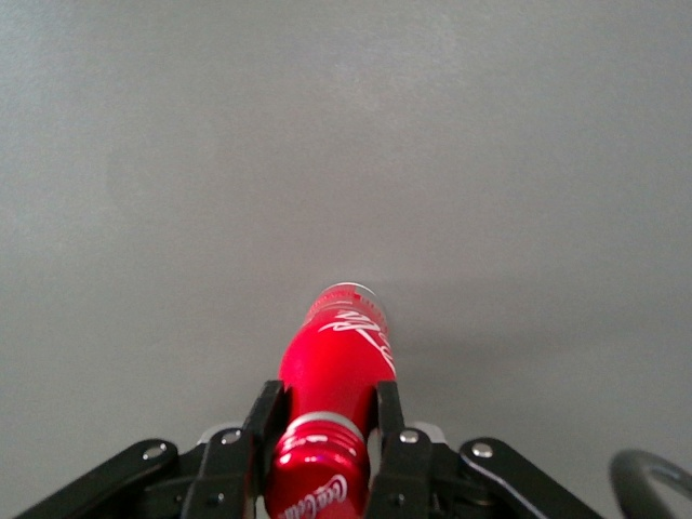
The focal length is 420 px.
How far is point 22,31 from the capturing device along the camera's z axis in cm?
28.3

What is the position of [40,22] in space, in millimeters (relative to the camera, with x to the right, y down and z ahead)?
(-211, -162, 281)

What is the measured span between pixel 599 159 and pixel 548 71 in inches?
2.52

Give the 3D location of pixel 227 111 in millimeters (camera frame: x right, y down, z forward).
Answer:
(-83, -100, 278)

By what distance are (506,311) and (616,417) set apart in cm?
10.6

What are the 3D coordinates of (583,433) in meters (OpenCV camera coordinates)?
(0.160, 0.119, 0.285)

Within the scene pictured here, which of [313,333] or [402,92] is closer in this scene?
[313,333]

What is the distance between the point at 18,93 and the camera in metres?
0.288

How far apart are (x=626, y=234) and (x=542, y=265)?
5.6 centimetres

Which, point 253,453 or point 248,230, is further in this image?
point 248,230

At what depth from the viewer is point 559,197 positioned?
0.878 feet

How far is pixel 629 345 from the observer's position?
0.275m

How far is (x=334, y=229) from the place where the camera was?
282 millimetres

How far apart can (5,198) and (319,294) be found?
0.239m

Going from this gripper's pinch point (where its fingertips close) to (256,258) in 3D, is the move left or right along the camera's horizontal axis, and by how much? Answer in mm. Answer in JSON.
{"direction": "left", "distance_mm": 56}

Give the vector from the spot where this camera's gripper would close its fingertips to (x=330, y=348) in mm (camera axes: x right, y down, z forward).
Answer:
(2, -20, 4)

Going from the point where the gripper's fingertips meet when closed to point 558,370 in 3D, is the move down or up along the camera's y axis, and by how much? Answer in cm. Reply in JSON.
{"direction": "down", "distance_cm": 2.2}

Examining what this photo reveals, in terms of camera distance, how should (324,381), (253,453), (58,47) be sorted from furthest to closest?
(58,47) > (324,381) > (253,453)

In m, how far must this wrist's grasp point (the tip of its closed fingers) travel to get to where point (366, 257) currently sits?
0.140

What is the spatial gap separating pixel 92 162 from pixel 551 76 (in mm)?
313

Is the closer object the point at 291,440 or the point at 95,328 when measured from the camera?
the point at 291,440

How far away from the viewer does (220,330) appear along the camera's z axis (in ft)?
0.976

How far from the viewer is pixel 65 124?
0.947ft

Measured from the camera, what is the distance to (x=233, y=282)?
29.3cm

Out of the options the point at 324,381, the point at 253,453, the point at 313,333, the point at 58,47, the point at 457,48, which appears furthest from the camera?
the point at 58,47

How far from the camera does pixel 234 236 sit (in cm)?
28.8

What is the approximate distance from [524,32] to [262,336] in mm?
263
